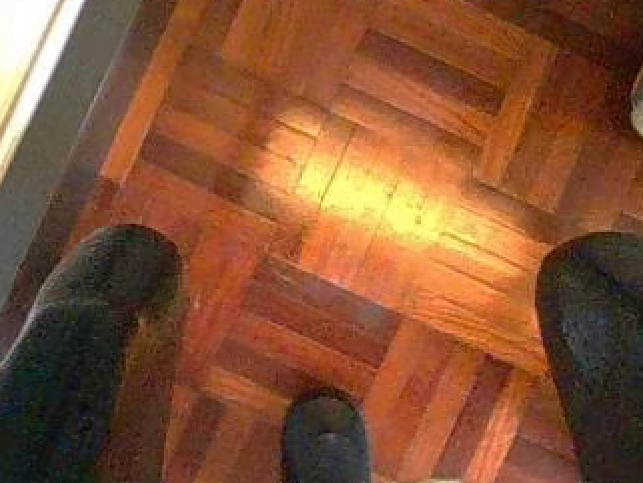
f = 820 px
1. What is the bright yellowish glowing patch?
It is a patch of light shining on the wood.
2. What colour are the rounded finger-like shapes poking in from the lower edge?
They are black or very dark grey.
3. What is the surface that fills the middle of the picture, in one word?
Floor
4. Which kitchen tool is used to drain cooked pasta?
A colander
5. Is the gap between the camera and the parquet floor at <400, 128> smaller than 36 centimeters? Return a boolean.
false
